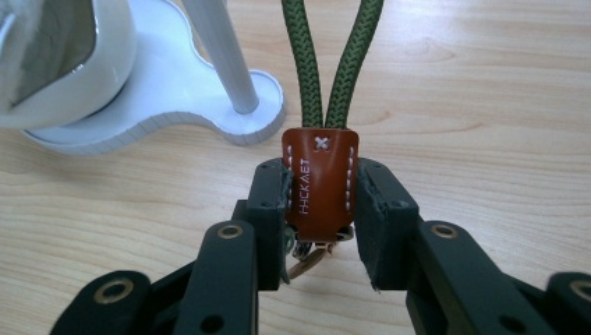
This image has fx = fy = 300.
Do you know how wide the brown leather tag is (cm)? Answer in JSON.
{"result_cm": 1.8}
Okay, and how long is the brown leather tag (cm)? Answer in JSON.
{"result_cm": 3.1}
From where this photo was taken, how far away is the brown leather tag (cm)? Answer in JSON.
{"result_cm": 8.0}
